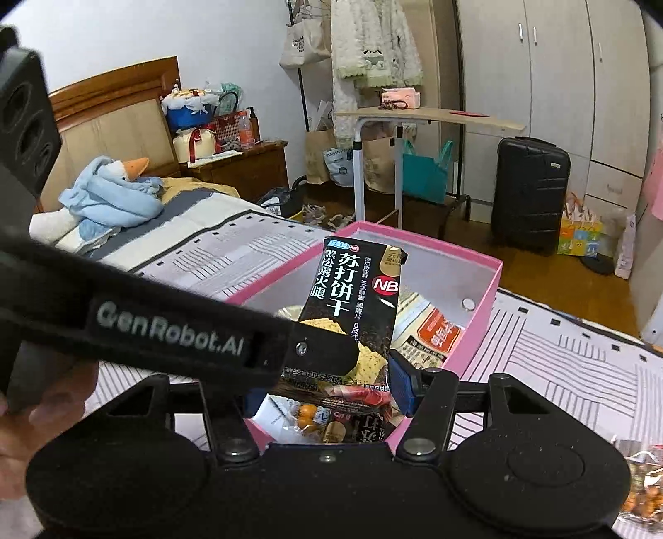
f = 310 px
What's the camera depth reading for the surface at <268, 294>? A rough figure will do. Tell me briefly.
The camera is 34 centimetres from the surface at <268, 294>.
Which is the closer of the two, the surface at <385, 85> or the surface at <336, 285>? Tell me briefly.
Going with the surface at <336, 285>.
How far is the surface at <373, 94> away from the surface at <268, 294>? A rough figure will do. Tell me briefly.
Around 143 centimetres.
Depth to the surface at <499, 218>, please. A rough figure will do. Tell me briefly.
It's roughly 131 centimetres from the lens.
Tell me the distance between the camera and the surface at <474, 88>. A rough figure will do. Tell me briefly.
About 117 centimetres from the camera.
